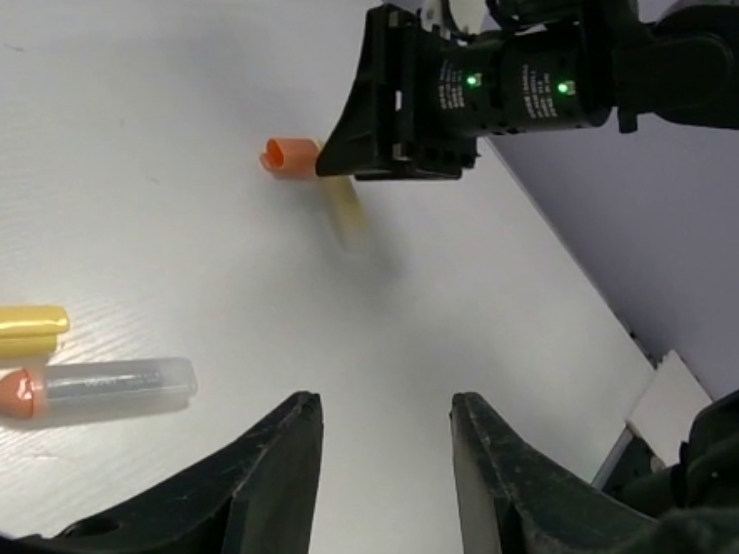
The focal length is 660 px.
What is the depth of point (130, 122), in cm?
40.5
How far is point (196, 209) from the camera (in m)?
0.404
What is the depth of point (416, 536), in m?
0.389
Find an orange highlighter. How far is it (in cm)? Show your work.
Pixel: (159, 384)
Endpoints: (76, 365), (78, 408)
Size in pixels = sqrt((78 - 76)^2 + (408 - 365)^2) = 43 px
Physical size: about 2.0 cm
Distance = focal length * physical size / size in pixels = 660 * 2.0 / 43 = 30.7 cm
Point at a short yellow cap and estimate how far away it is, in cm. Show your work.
Pixel: (10, 331)
Endpoints: (7, 308), (9, 358)
Size in pixels = sqrt((9 - 7)^2 + (358 - 308)^2) = 50 px
Physical size: about 2.2 cm
Distance = focal length * physical size / size in pixels = 660 * 2.2 / 50 = 29.0 cm
